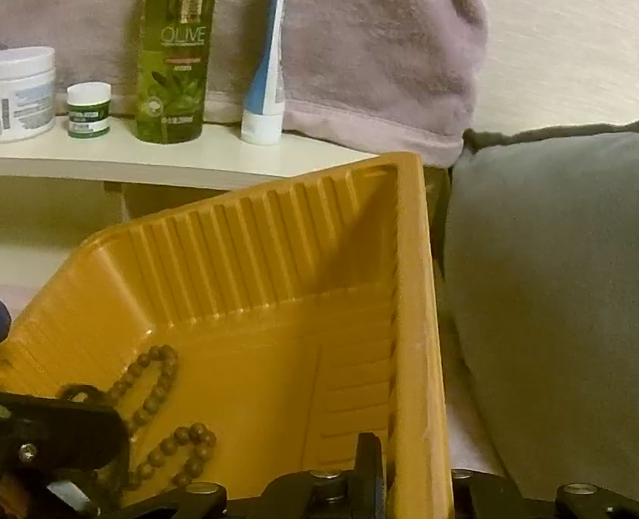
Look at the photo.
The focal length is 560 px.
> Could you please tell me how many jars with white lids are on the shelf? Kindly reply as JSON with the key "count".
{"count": 2}
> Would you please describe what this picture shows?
A yellow-orange plastic bin holding a string of round brown beads sits in front of a white shelf of toiletries, with a mauve towel behind and a greyish cushion to the right.
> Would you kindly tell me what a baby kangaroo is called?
A joey
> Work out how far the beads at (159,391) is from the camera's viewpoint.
26.1 centimeters
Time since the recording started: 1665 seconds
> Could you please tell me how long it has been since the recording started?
1665 seconds
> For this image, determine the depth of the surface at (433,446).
9.8 centimeters
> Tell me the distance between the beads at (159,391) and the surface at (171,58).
20.0 centimeters
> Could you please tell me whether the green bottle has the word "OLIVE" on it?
Yes, the green bottle has that word on it.
